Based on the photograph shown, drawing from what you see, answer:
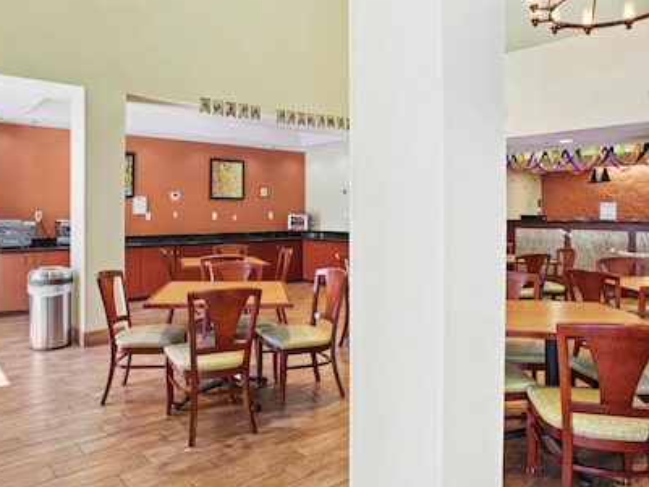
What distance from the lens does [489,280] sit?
187 centimetres

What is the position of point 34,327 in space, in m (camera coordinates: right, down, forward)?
(-2.86, 0.82, 4.53)

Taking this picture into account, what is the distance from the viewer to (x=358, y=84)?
185 cm

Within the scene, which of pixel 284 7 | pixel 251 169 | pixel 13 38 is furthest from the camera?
pixel 251 169

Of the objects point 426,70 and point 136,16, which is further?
point 136,16

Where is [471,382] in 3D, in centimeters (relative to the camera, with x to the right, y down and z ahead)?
(53, 50, 182)

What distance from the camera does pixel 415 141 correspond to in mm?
1699

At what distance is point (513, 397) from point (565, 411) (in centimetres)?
48

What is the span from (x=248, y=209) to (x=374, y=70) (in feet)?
24.4

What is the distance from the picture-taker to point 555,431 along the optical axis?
2.25 m

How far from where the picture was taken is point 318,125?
21.1 feet

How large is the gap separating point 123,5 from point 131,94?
35.6 inches

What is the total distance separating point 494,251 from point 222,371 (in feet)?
5.82

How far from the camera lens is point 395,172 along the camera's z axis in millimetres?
1769

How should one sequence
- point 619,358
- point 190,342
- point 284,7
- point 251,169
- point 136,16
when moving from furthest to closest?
point 251,169
point 284,7
point 136,16
point 190,342
point 619,358

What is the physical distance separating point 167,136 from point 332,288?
5416mm

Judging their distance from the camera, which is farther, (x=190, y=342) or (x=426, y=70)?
(x=190, y=342)

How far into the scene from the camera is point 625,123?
247 inches

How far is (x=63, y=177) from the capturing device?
6.85 metres

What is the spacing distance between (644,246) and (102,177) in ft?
25.9

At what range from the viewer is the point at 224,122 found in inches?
298

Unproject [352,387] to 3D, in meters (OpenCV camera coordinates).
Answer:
(0.10, 0.58, 1.98)

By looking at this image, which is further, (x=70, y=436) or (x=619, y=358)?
(x=70, y=436)
